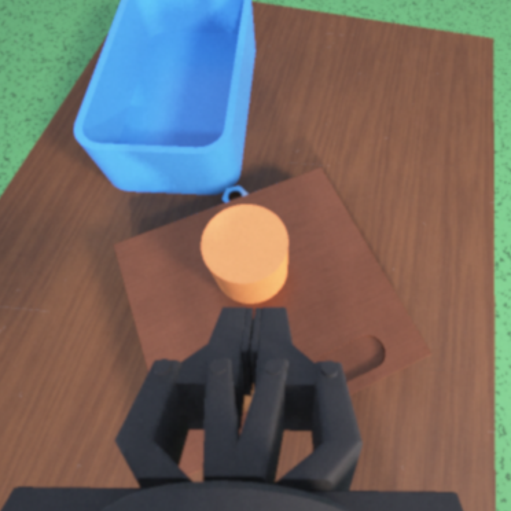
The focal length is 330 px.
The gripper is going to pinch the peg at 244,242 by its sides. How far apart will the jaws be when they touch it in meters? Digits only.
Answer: 0.050
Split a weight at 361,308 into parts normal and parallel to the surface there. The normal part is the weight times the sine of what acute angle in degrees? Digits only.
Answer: 90
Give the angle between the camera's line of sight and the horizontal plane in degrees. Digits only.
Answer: 67
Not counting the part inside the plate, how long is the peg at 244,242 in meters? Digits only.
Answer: 0.043
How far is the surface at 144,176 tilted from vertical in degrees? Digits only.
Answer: 0
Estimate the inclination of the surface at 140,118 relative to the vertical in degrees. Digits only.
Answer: 90
